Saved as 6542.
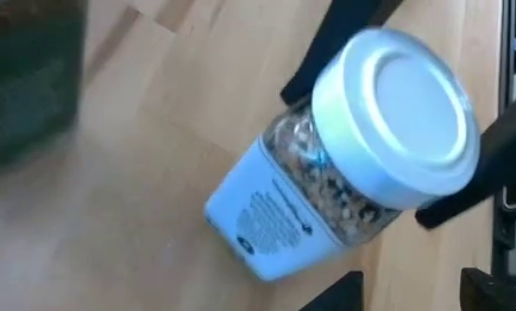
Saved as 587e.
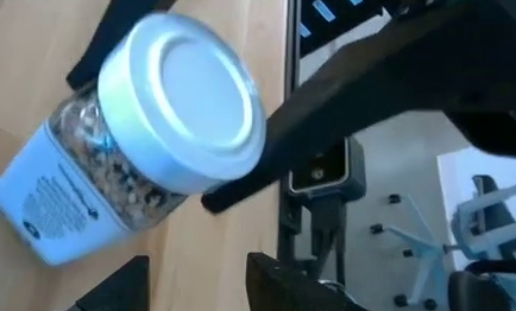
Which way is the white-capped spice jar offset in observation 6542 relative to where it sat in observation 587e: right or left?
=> right
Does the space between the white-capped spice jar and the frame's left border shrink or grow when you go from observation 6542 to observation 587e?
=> shrink
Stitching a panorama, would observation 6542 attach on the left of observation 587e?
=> yes
